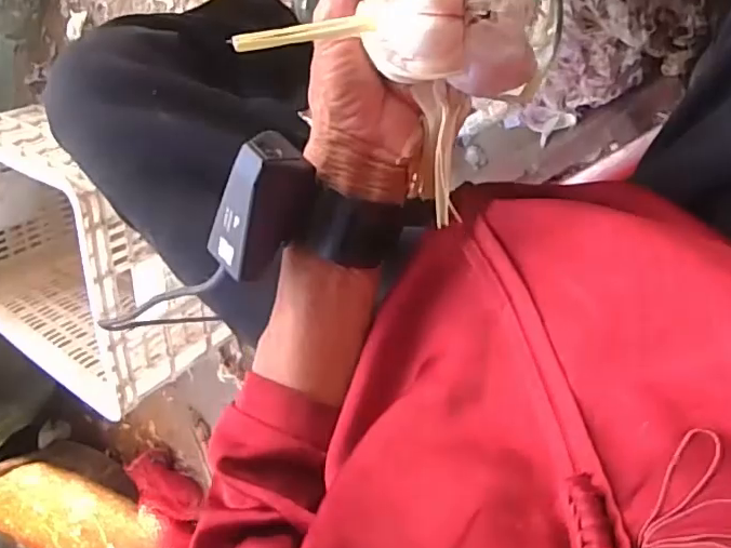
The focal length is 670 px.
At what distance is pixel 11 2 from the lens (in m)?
1.250

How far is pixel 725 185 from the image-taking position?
32.8cm

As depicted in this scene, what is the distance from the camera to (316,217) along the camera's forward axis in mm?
327

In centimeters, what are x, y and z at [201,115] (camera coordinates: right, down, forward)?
(-11.4, -10.5, 43.7)

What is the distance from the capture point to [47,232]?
52.96 inches

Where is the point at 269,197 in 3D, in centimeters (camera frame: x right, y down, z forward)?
(-4.4, -3.4, 30.1)

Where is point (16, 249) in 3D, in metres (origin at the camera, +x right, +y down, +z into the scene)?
(-0.731, -0.029, 1.249)

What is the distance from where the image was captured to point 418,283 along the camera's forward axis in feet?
1.133

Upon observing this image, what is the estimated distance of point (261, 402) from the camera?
0.352 meters

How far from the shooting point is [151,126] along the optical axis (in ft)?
1.414

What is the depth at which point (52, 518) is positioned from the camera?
1.355 metres

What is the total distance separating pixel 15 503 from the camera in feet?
4.309
